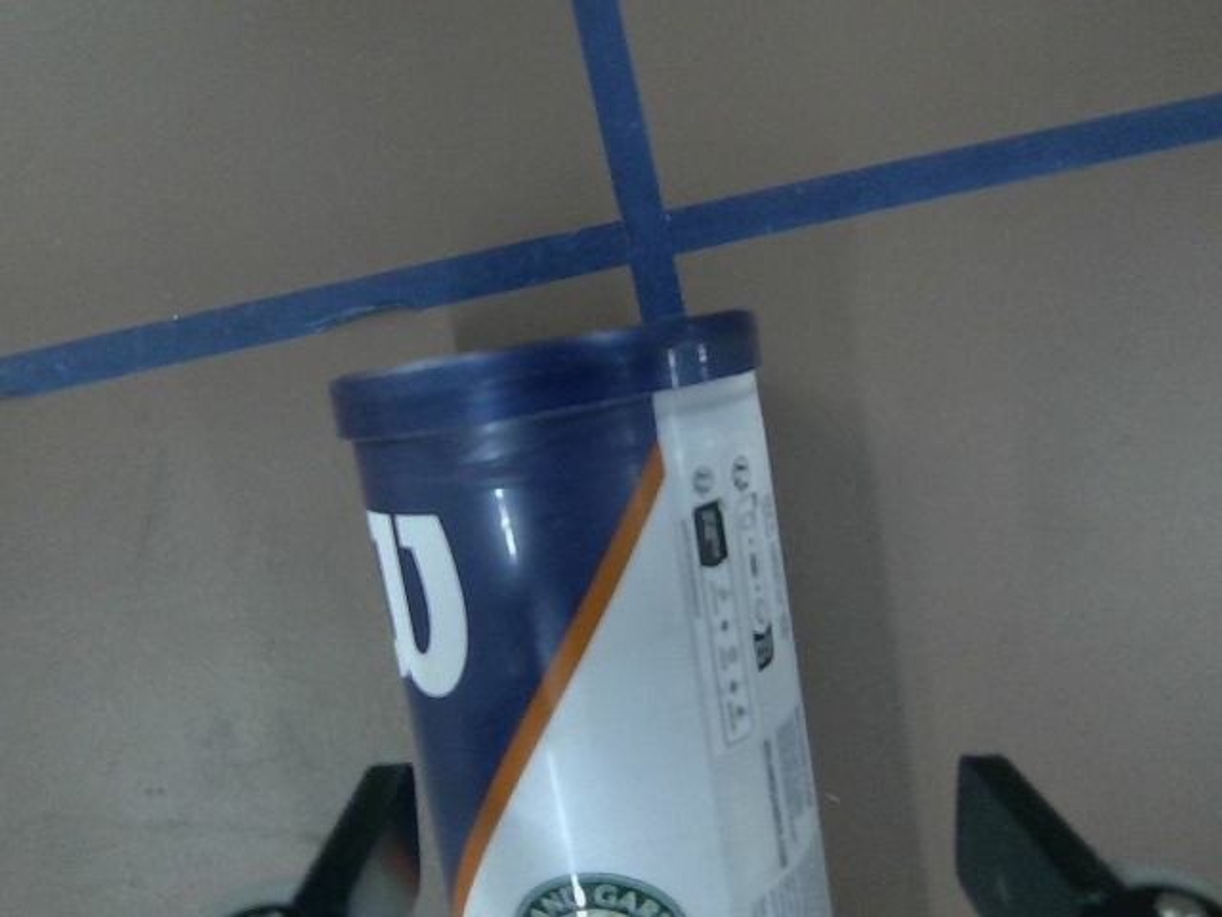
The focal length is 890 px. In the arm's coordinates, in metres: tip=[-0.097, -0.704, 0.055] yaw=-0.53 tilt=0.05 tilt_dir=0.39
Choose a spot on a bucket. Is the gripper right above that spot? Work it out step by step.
Bucket: at (594, 652)
Going straight down, the gripper lands at: (680, 780)
Offset right in the picture ~ -0.015 m
Offset up in the picture ~ 0.030 m
Picture right, in the arm's axes = (cos(yaw), sin(yaw)) = (cos(-0.53), sin(-0.53)) = (0.863, -0.506)
Picture up, in the arm's axes = (-sin(yaw), cos(yaw)) = (0.506, 0.863)
Move = offset right * picture right + offset up * picture up = -0.015 * (0.863, -0.506) + 0.030 * (0.506, 0.863) = (0.002, 0.033) m
Goal = tip + move = (-0.097, -0.704) + (0.002, 0.033) = (-0.095, -0.671) m
Length of the move = sqrt(0.002**2 + 0.033**2) = 0.033 m
Lined up (within 0.02 m)? 0.033 >= 0.02, so no
